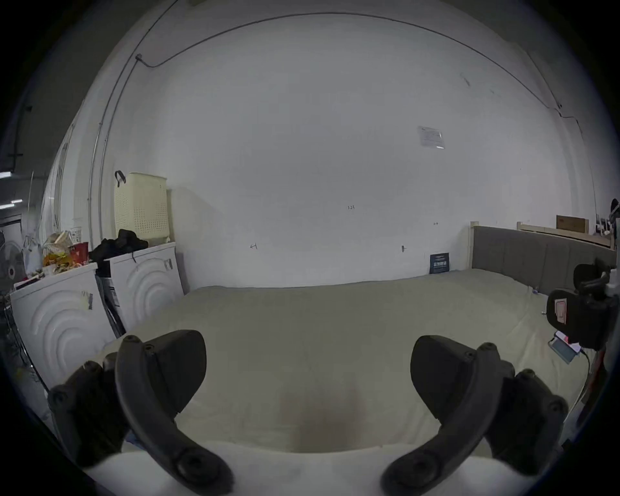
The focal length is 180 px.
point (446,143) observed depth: 96.0 cm
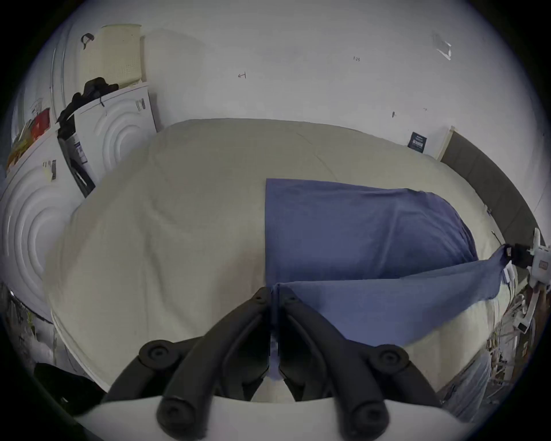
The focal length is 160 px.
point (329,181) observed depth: 37.3 cm
